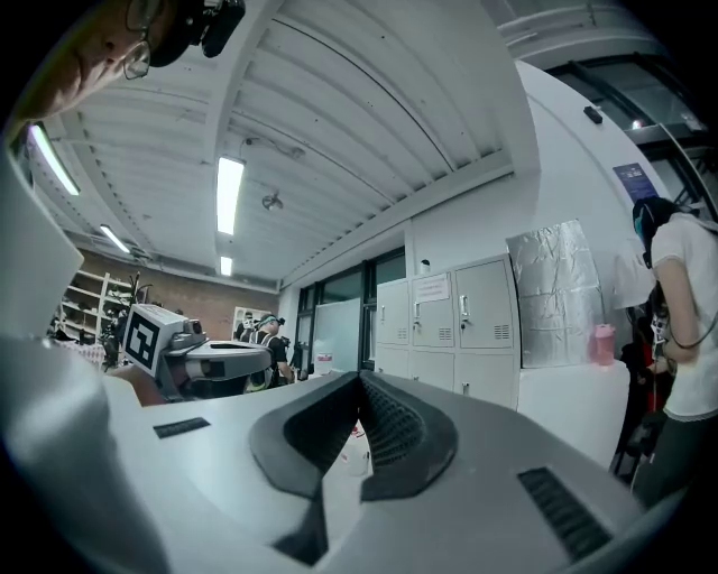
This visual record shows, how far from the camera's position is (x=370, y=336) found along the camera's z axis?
7.422 ft

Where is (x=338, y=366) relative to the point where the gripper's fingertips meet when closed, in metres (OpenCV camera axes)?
(-0.354, 1.197, 2.493)

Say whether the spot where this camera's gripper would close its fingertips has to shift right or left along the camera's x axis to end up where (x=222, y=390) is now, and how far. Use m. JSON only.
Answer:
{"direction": "left", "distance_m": 0.177}

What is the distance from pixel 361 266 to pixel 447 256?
148.2cm

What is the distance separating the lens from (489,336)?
67.9cm

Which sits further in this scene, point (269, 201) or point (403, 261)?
point (403, 261)

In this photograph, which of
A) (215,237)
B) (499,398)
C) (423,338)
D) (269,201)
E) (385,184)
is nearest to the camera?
(499,398)

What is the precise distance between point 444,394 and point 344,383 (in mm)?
57

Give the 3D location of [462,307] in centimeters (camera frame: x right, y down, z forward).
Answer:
(53.4, 9.9, 81.0)

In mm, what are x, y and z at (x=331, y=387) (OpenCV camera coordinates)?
(-17, 56, 88)

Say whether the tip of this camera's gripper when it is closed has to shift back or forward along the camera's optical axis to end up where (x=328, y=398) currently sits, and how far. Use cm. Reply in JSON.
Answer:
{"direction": "back", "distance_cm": 2.8}

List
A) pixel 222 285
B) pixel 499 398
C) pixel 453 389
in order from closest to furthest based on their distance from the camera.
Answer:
1. pixel 499 398
2. pixel 453 389
3. pixel 222 285

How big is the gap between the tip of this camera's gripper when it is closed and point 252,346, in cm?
17.3

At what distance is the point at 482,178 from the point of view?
1113mm

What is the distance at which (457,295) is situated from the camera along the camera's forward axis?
84.6cm

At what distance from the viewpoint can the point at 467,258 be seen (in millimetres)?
1224

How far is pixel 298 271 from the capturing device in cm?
354.9

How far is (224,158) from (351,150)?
98.3 centimetres

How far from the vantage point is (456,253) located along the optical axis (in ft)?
4.272

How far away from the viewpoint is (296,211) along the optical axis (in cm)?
193.2

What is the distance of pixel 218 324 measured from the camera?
3.247 m

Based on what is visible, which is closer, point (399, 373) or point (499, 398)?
point (499, 398)

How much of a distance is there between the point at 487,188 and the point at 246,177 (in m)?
2.296

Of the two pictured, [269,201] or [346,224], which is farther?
[346,224]

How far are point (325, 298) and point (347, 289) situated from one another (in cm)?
71.0

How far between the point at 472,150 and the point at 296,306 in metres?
4.153

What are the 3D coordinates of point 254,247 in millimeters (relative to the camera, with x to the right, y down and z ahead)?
(-1885, -738, 2686)
